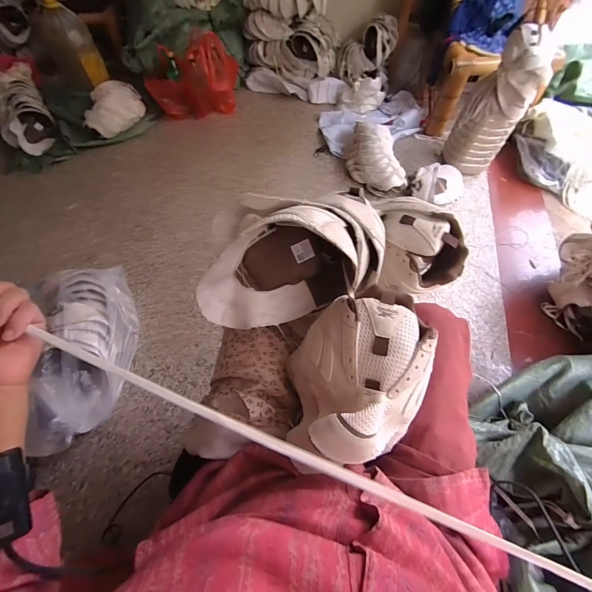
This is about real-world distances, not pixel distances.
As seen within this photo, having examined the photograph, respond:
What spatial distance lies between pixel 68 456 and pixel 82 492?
90mm

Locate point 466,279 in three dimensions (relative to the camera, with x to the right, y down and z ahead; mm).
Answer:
(584, -57, 1032)

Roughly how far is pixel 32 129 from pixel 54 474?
1358 mm

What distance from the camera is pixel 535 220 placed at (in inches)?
48.05

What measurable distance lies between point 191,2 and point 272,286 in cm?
173.8

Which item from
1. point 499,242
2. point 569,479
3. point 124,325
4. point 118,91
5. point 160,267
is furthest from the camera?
point 118,91

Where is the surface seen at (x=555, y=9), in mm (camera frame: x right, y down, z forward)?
(1282, -1414, 1493)

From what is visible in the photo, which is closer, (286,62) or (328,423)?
(328,423)

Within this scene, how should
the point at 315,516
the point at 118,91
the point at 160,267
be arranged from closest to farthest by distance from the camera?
the point at 315,516, the point at 160,267, the point at 118,91

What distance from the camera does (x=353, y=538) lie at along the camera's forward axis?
25.0cm

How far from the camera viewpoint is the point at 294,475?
328mm

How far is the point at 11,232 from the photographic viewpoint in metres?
1.162

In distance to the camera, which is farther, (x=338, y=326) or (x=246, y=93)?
(x=246, y=93)

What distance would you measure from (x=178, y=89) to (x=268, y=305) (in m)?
1.490

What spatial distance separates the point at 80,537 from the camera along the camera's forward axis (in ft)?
2.129

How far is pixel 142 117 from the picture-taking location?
1409 mm

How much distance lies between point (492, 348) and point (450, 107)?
1.089 metres

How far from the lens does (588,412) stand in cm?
64.8

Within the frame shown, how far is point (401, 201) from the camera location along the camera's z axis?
459 mm

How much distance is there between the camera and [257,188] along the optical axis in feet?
3.959

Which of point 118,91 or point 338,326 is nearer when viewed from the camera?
point 338,326

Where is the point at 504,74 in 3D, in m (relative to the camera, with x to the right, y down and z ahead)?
(0.703, -0.747, 1.019)

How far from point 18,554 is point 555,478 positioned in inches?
31.15
